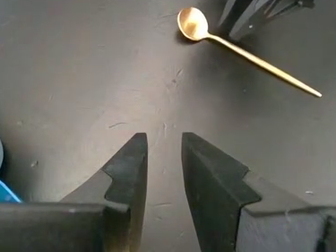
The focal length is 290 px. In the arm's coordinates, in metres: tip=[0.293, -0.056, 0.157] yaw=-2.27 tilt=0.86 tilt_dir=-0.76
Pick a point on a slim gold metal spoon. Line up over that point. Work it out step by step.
Slim gold metal spoon: pixel (240, 52)
Spot straight below the gripper: (133, 206)
Error right in the image ≈ 0.119 m
Error up in the image ≈ 0.166 m
Image right, in the arm's axes = (cos(yaw), sin(yaw)) = (cos(-2.27), sin(-2.27)) = (-0.644, -0.765)
Image up, in the arm's axes = (-sin(yaw), cos(yaw)) = (0.765, -0.644)
Move = error right * image right + error up * image up = 0.119 * (-0.644, -0.765) + 0.166 * (0.765, -0.644) = (0.050, -0.198) m
Target = tip + move = (0.293, -0.056) + (0.050, -0.198) = (0.343, -0.254) m
Length of the move = sqrt(0.050^2 + (-0.198)^2) = 0.204 m
Lined up to begin with (within 0.02 m)? 0.204 >= 0.02, so no
